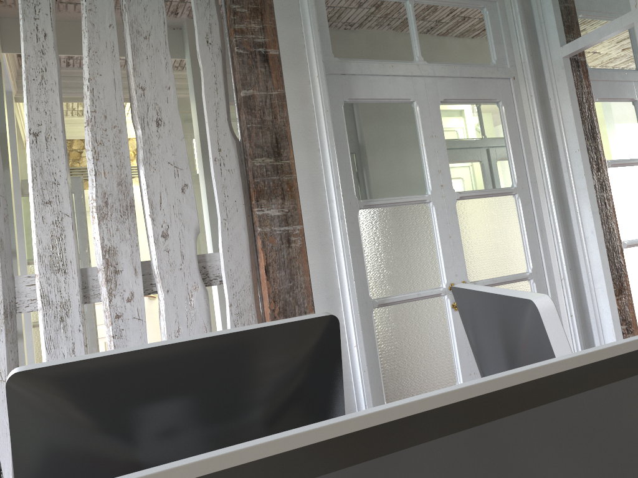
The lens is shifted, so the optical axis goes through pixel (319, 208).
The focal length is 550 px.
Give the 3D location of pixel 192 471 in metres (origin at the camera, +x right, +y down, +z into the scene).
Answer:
(-0.06, 0.12, 0.24)

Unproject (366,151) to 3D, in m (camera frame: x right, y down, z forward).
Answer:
(0.20, -0.24, 2.36)

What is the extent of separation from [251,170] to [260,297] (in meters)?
0.48

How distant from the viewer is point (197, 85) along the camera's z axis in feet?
11.7

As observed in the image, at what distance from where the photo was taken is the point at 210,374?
808mm

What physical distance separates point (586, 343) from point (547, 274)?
377 millimetres

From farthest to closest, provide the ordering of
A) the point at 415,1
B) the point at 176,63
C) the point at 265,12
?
1. the point at 176,63
2. the point at 415,1
3. the point at 265,12

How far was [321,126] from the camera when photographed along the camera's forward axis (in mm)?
2206

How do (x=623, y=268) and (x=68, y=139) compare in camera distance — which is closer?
(x=623, y=268)

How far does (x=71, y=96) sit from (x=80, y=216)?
0.90 metres

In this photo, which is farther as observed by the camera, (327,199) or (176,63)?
(176,63)

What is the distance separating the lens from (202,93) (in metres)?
2.09

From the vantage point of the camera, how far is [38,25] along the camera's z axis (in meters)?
1.88

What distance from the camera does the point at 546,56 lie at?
2.75 meters

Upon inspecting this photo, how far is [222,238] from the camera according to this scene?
2.02 m

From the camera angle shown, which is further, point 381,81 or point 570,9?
point 570,9

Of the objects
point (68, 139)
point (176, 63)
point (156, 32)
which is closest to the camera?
point (156, 32)

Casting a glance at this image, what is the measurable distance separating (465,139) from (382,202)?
22.7 inches

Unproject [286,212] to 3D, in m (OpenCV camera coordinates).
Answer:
(-0.12, 0.02, 2.10)

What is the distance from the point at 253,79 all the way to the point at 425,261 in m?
1.05

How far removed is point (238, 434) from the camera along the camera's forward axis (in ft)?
2.68

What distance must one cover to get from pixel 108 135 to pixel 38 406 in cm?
135

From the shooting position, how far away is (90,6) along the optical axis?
6.41 ft
